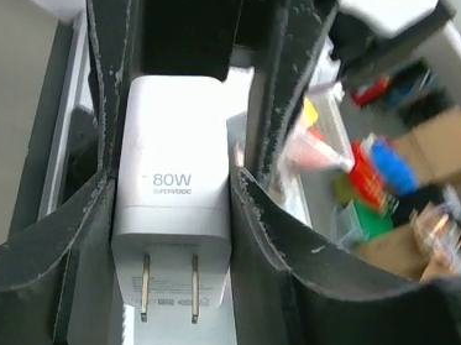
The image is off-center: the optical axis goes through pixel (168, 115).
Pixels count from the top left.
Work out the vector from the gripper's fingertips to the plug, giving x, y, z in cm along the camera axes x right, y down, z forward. (0.0, 0.6, -2.8)
